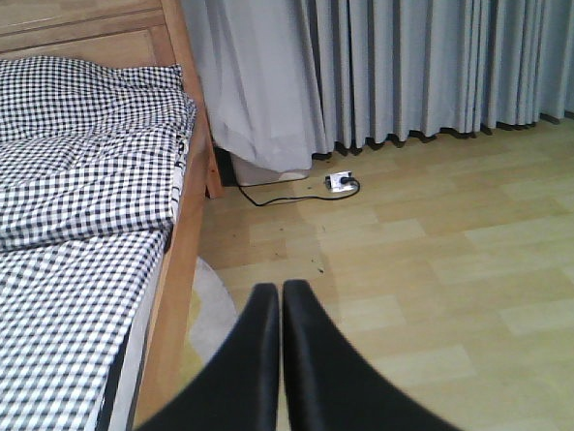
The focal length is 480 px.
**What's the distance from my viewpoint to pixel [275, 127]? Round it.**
Its depth is about 2.0 m.

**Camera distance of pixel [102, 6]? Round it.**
1.7 m.

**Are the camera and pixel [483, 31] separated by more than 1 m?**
yes

